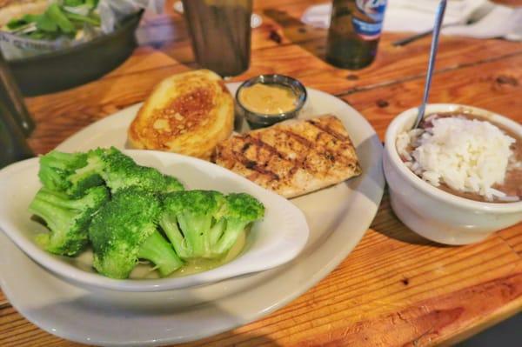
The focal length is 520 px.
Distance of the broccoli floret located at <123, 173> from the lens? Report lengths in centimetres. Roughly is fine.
40 cm
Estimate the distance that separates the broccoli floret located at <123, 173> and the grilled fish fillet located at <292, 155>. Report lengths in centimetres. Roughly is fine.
15 cm
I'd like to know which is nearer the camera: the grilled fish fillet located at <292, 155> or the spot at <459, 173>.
the spot at <459, 173>
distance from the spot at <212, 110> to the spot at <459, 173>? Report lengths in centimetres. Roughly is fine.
23 cm
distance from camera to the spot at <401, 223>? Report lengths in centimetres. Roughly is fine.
44 cm
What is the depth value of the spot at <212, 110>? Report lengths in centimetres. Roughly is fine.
49 cm
